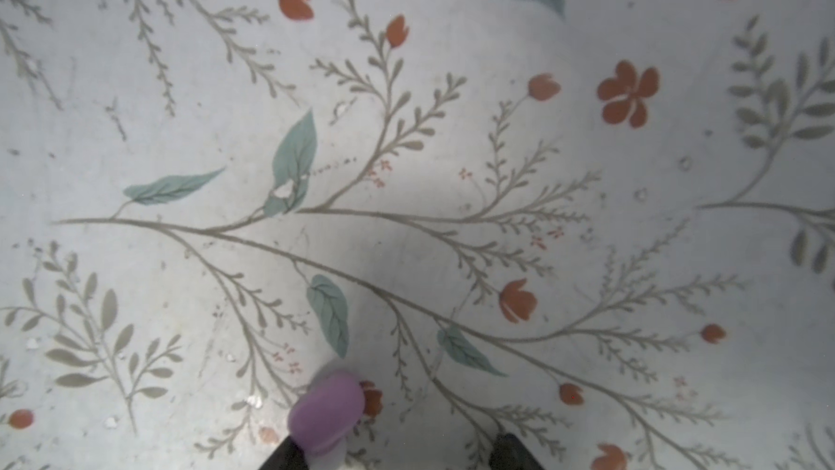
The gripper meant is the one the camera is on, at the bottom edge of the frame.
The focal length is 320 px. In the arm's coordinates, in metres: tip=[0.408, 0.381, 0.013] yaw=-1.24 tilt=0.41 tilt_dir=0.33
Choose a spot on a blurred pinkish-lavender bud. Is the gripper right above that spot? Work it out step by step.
Blurred pinkish-lavender bud: pixel (327, 412)
Where the gripper would land: (408, 452)
Gap right in the image: about -0.022 m
Gap up in the image: about 0.015 m
Image right, in the arm's axes = (cos(yaw), sin(yaw)) = (cos(-1.24), sin(-1.24)) = (0.325, -0.946)
Image up, in the arm's axes = (-sin(yaw), cos(yaw)) = (0.946, 0.325)
Move = gap right * image right + gap up * image up = -0.022 * (0.325, -0.946) + 0.015 * (0.946, 0.325) = (0.007, 0.026) m
Target = tip + move = (0.408, 0.381) + (0.007, 0.026) = (0.415, 0.407) m
Length of the move = sqrt(0.007^2 + 0.026^2) = 0.027 m
Lined up (within 0.02 m)? 0.027 >= 0.02, so no
